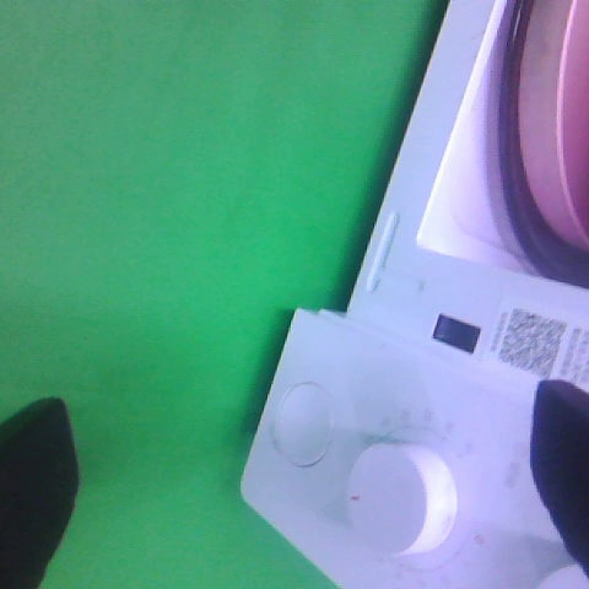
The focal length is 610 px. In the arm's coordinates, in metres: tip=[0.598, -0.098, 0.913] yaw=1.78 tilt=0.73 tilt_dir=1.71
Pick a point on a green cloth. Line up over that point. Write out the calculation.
Green cloth: at (140, 178)
Spot straight below the gripper: (21, 239)
Gap right in the image ≈ 0.046 m
Gap up in the image ≈ 0.014 m
Image right, in the arm's axes = (cos(yaw), sin(yaw)) = (cos(1.78), sin(1.78)) = (-0.208, 0.978)
Image up, in the arm's axes = (-sin(yaw), cos(yaw)) = (-0.978, -0.208)
Move = gap right × image right + gap up × image up = 0.046 × (-0.208, 0.978) + 0.014 × (-0.978, -0.208) = (-0.023, 0.042) m
Goal = tip + move = (0.598, -0.098) + (-0.023, 0.042) = (0.575, -0.056) m
Length of the move = √((-0.023)² + 0.042²) = 0.048 m
Lined up before moving (within 0.02 m)? 0.048 ≥ 0.02, so no
